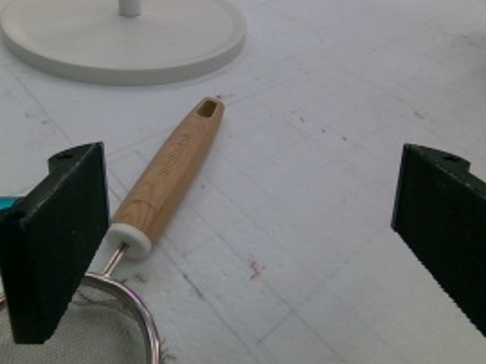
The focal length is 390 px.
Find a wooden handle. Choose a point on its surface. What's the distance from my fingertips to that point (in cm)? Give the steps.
Where the fingertips would meet: pixel (247, 173), depth ≈ 11.4 cm
Wooden handle: pixel (148, 206), depth ≈ 16.8 cm
Forward = object depth - fingertip depth = 16.8 - 11.4 = 5.4 cm
Right of the fingertips ≈ -3.8 cm
Down from the fingertips ≈ 1.8 cm
Straight-line distance = √(forward² + right² + down²) = √(5.4² + (-3.8)² + 1.8²) = 6.8 cm
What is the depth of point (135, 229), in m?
0.158
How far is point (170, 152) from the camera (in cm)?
19.8
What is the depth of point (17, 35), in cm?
29.4
